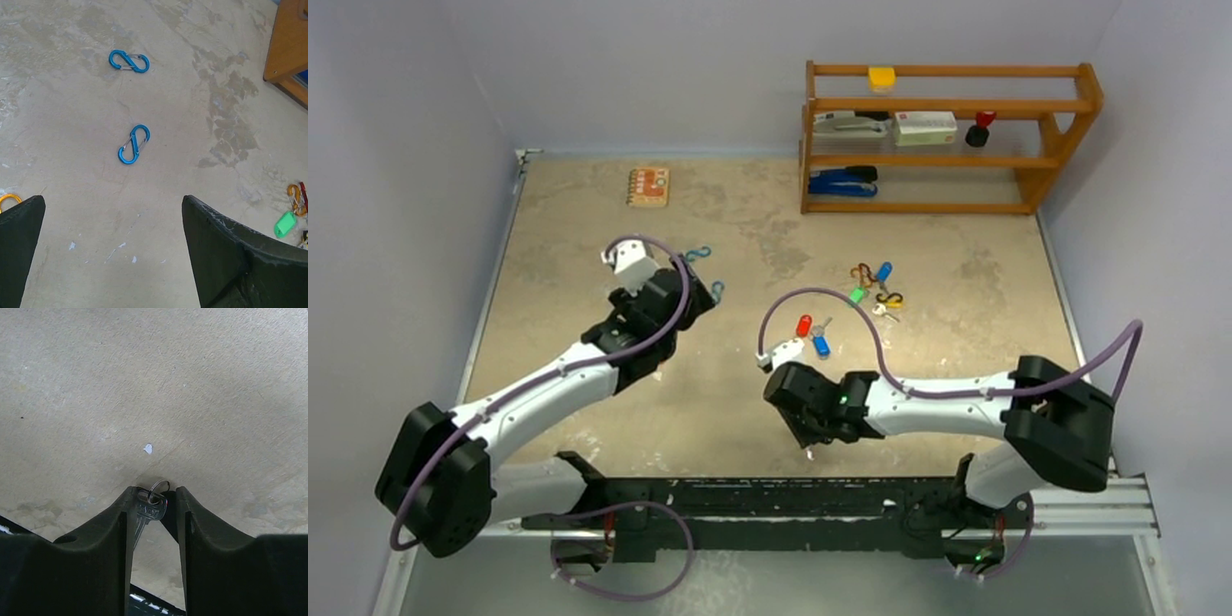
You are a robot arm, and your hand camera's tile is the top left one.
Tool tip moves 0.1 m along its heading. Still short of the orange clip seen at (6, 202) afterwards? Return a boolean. False
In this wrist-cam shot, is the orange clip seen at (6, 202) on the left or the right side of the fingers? Left
